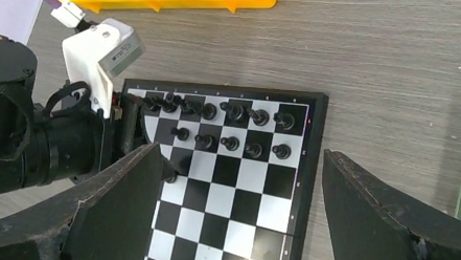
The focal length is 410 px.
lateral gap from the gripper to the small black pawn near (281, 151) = right by 0.036m
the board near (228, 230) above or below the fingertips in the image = below
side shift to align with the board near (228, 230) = left by 0.017m
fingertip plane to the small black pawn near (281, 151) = 0.142m
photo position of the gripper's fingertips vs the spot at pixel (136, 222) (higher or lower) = higher
